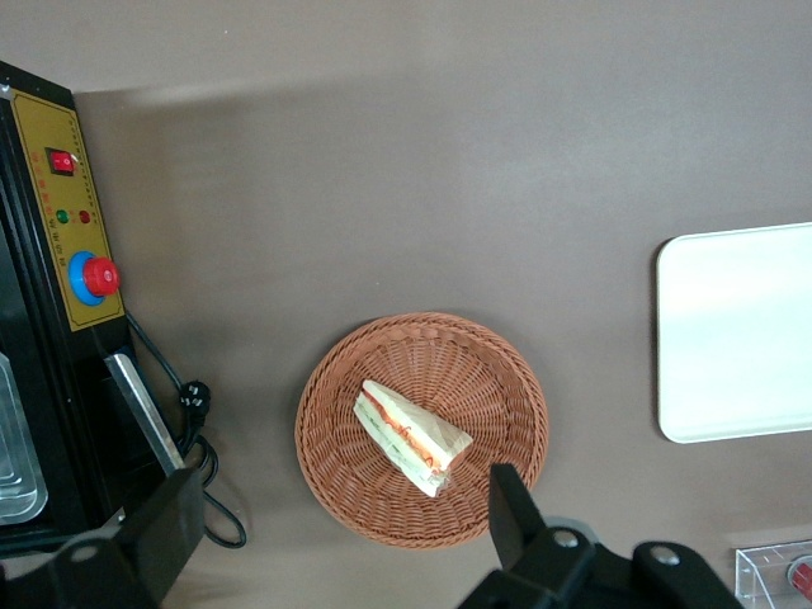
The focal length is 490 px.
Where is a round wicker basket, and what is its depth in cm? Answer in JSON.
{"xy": [508, 393], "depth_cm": 59.4}
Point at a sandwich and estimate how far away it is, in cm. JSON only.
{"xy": [409, 435], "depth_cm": 52.8}
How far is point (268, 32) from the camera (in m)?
0.539
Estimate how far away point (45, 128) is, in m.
0.482
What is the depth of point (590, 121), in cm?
56.3
